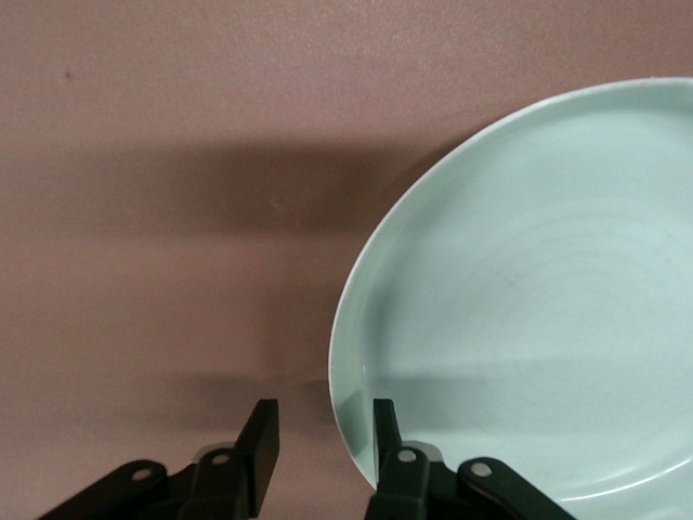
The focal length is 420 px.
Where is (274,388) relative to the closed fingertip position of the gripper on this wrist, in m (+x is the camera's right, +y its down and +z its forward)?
(-0.019, -0.014, 0.001)

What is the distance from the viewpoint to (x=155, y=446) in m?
0.176

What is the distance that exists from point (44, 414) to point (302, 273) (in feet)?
0.408

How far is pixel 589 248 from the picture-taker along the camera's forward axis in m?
0.143

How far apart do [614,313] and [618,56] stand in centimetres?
8.6

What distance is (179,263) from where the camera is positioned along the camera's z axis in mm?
146

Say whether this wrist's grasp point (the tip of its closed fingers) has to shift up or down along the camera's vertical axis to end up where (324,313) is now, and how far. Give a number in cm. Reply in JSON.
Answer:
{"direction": "up", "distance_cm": 4.4}

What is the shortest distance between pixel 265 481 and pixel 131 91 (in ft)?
0.433

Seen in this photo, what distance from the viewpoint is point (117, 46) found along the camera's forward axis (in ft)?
0.401

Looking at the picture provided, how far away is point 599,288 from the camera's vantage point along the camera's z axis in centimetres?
14.8

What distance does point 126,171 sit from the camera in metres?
0.135

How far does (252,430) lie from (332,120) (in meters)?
0.102

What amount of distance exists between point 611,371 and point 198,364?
15.9cm

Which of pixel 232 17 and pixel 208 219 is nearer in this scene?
pixel 232 17

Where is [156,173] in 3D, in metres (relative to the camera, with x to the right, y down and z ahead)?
(-0.063, -0.029, 0.135)

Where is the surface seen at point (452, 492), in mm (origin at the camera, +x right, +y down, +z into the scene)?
(26, 59, 108)

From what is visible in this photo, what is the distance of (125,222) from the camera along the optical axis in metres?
0.141

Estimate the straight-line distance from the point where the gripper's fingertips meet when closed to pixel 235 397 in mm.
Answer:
37

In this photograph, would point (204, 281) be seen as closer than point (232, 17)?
No

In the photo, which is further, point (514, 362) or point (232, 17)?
point (514, 362)

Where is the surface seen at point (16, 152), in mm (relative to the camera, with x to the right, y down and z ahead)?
(-106, -36, 133)

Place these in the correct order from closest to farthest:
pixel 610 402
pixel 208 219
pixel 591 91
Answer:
pixel 591 91 < pixel 208 219 < pixel 610 402

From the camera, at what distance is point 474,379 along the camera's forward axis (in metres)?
0.162

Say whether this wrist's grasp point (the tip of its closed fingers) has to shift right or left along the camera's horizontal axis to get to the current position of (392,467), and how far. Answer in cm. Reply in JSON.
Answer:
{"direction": "right", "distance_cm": 2.2}

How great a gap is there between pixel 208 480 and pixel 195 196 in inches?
3.34

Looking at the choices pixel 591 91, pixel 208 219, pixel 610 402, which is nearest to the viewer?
pixel 591 91

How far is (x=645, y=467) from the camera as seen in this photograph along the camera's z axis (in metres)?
0.176
